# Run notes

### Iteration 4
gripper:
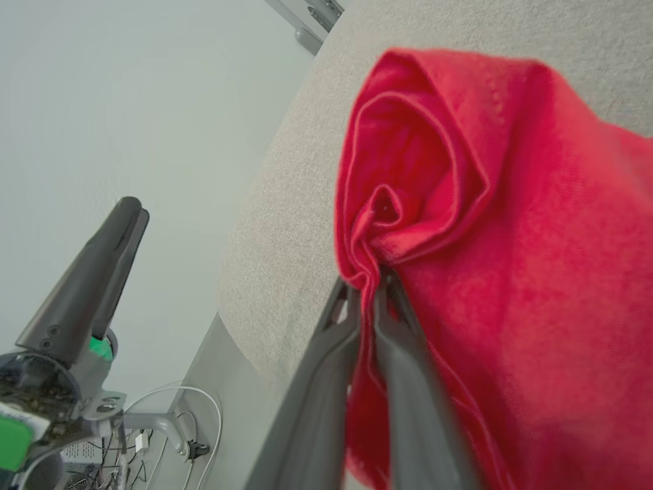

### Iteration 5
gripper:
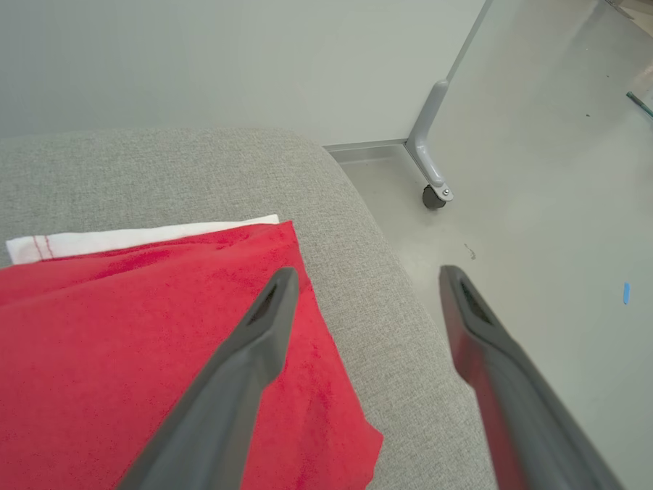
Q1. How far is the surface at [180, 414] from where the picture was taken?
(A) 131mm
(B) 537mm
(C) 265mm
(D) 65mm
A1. (D) 65mm

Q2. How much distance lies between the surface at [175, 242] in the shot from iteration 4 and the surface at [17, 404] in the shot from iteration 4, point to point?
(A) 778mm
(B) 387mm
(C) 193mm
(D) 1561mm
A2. (A) 778mm

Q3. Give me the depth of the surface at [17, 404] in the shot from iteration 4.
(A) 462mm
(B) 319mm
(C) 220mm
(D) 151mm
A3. (D) 151mm

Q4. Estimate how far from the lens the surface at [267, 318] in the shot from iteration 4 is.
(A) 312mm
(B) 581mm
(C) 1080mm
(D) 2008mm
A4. (A) 312mm

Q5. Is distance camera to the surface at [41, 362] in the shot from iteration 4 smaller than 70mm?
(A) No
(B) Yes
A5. (A) No

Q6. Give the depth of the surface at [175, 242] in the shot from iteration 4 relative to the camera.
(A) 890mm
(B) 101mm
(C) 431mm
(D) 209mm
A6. (A) 890mm

